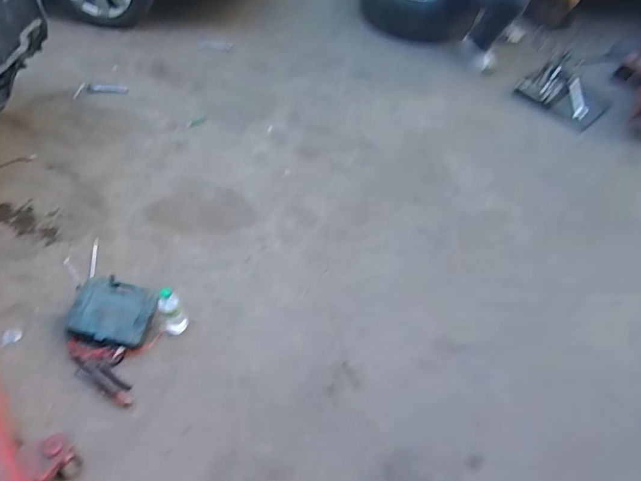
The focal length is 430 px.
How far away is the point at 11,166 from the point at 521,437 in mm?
1958

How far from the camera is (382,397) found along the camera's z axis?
1.261 meters

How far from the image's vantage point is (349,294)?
4.723 ft

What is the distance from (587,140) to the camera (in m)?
1.970

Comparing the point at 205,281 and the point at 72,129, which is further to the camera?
the point at 72,129

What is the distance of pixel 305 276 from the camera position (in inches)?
57.88

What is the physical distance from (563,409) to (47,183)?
1.884 metres

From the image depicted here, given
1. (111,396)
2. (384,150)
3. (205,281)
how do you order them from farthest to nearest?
(384,150) > (205,281) > (111,396)

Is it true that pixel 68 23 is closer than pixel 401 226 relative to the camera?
No

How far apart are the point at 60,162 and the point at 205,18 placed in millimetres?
1081

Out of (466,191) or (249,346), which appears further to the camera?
(466,191)

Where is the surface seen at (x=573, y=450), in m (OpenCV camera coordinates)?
(0.694, 0.576, 1.215)

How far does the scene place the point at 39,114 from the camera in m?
1.764

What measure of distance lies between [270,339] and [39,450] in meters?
0.631

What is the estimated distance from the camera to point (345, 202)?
1700 millimetres

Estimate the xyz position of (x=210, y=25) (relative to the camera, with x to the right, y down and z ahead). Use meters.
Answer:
(-0.563, -1.102, 2.214)

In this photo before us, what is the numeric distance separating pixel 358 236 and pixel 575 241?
0.800 metres

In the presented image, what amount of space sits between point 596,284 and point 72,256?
1.782 m

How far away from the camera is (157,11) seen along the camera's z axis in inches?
85.32

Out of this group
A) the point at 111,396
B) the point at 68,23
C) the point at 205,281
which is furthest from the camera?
the point at 68,23

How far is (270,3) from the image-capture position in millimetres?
2280

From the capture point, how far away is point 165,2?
214.1 cm

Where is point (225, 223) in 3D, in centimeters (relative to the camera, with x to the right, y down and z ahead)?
(-34.0, -6.1, 154.9)
